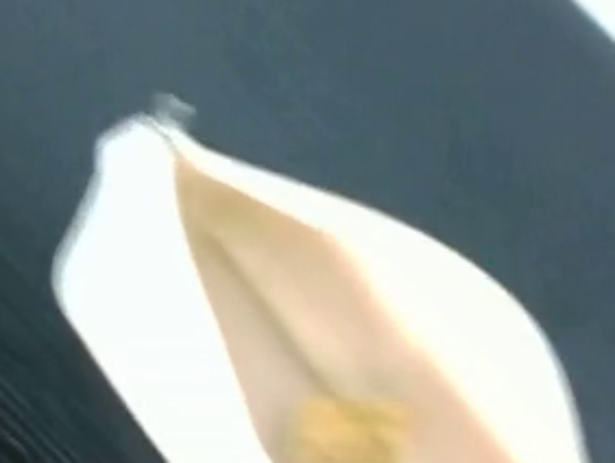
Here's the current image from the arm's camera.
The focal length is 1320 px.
Q1. What is the depth value of the small yellow-tan eraser, in cm? Answer in JSON.
A1. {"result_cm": 43.3}

Q2. Pixel (121, 40) is less than 80 centimeters from camera, true? Answer in JSON.
A2. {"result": true}

